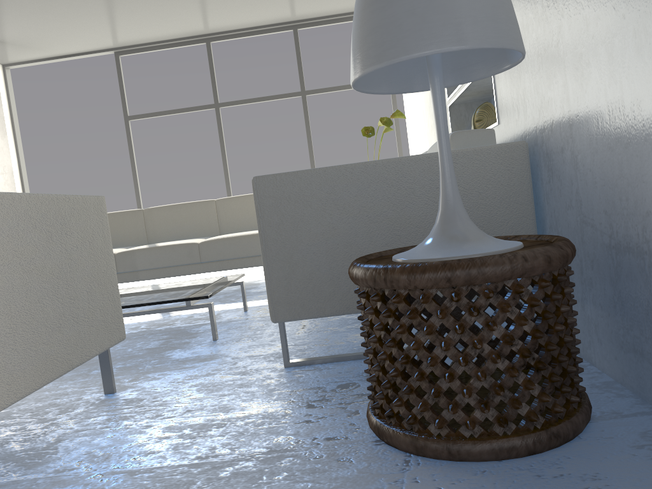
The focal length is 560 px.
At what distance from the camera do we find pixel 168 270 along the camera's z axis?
3742 millimetres

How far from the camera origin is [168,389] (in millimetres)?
1672

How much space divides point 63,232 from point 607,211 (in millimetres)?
1281

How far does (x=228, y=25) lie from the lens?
5.91 m

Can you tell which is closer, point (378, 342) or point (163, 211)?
point (378, 342)

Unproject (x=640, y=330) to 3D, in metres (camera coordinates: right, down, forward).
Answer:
(0.63, 0.17, 1.13)

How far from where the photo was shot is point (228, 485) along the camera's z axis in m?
1.01

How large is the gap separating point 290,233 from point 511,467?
914 mm

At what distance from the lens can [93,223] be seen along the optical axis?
1588 mm

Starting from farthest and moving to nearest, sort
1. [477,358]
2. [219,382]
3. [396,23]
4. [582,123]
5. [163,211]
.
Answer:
[163,211]
[219,382]
[477,358]
[582,123]
[396,23]

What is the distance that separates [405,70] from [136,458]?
3.40 feet

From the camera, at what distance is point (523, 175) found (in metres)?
1.61

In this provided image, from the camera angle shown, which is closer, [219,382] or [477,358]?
[477,358]

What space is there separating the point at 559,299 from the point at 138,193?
588 cm

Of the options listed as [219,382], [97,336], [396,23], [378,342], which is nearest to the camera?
[396,23]

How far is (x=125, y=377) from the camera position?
188 centimetres

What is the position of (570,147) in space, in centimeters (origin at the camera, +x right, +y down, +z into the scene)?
(59, -24, 137)

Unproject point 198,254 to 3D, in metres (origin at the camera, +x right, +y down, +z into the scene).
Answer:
(-0.84, 0.06, 3.72)

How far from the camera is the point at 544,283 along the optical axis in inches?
39.0

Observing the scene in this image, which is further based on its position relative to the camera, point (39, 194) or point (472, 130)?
point (472, 130)

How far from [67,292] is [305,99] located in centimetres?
504

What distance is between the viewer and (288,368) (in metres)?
1.73

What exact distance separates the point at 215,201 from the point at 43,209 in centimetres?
298
